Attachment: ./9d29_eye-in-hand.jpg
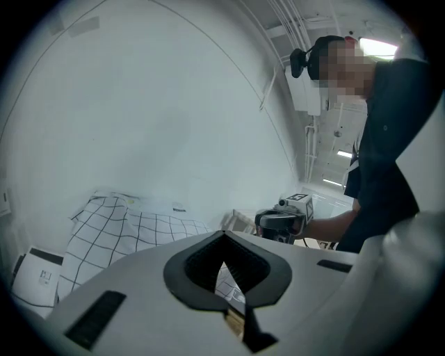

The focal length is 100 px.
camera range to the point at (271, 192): 2.25 m
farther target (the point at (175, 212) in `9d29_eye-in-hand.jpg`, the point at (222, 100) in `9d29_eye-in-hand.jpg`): the point at (222, 100) in `9d29_eye-in-hand.jpg`
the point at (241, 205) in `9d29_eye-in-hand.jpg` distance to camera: 1.48 m
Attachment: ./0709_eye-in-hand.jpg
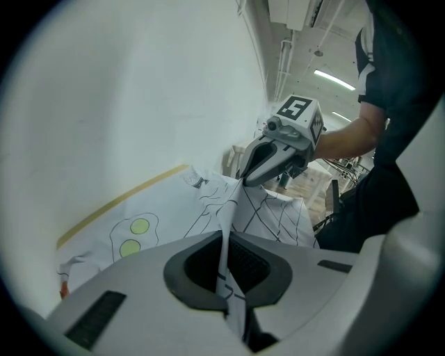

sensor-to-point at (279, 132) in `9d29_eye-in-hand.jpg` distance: 1.74 m
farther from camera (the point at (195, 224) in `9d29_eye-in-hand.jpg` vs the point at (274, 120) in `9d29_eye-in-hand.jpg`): the point at (274, 120) in `9d29_eye-in-hand.jpg`
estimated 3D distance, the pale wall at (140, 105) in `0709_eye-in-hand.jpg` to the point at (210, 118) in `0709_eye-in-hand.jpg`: 0.47 m
